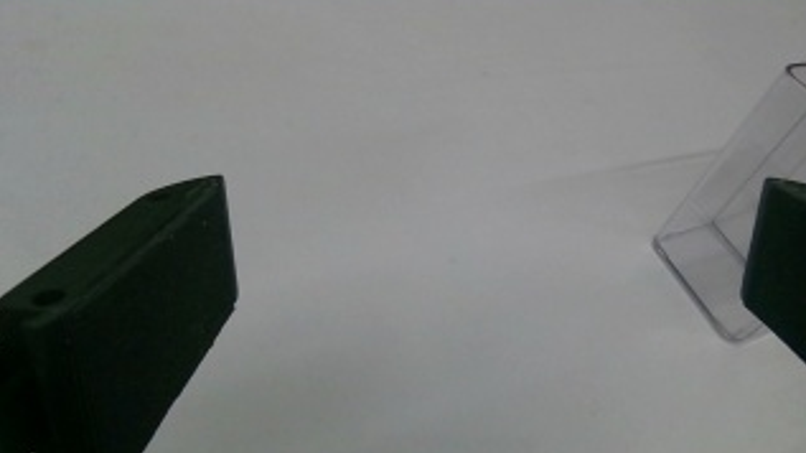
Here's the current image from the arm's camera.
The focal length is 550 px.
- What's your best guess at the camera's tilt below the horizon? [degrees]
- 51 degrees
